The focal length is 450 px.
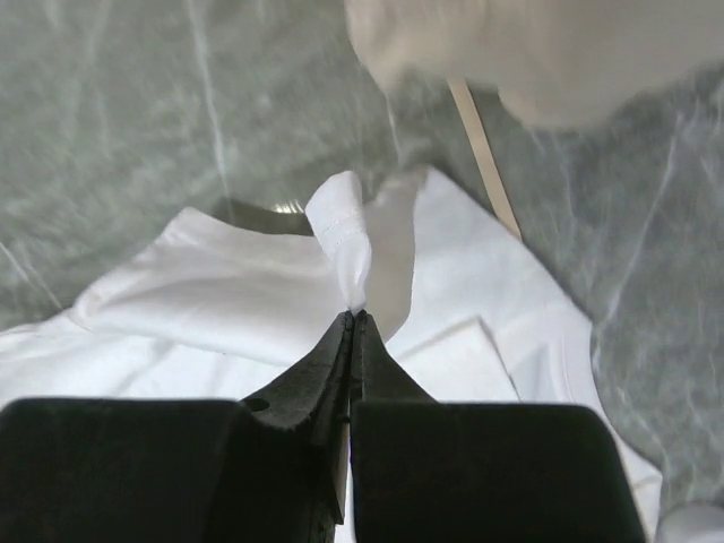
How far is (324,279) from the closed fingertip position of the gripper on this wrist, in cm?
11.9

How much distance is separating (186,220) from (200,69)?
3.88 inches

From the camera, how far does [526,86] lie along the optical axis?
265 millimetres

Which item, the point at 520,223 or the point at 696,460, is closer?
the point at 520,223

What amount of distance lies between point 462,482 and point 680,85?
0.330m

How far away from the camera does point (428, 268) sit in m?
0.304

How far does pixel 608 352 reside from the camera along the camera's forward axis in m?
0.309

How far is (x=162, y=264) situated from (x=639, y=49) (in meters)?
0.326

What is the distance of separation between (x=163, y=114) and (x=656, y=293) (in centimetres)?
35.2

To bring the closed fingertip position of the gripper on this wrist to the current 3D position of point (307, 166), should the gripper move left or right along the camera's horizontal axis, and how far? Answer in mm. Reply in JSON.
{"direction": "left", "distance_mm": 37}

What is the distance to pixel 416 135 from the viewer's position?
287mm

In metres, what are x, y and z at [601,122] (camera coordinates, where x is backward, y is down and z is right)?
(-0.278, -0.092, 0.145)

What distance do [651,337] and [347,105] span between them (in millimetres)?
259

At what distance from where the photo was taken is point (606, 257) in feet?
0.970

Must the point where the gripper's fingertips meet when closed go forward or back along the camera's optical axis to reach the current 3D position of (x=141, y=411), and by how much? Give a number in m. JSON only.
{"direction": "back", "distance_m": 0.115}

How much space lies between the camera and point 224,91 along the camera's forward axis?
28.7cm

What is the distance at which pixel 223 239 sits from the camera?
11.84 inches

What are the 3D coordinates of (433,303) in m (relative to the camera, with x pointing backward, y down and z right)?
(-0.308, 0.024, 0.043)

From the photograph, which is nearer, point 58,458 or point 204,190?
point 58,458

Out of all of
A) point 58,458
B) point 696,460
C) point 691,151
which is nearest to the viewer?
point 58,458

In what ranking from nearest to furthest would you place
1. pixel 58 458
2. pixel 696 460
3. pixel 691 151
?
pixel 58 458 < pixel 691 151 < pixel 696 460

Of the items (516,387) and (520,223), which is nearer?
(520,223)

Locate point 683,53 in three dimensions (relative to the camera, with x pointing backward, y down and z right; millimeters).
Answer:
(-260, -127, 185)

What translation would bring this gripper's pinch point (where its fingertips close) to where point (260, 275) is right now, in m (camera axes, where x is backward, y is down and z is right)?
(-0.135, -0.014, -0.065)

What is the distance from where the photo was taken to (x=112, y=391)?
1.073 feet

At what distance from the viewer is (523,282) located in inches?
11.86

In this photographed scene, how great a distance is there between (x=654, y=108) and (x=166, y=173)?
0.318m
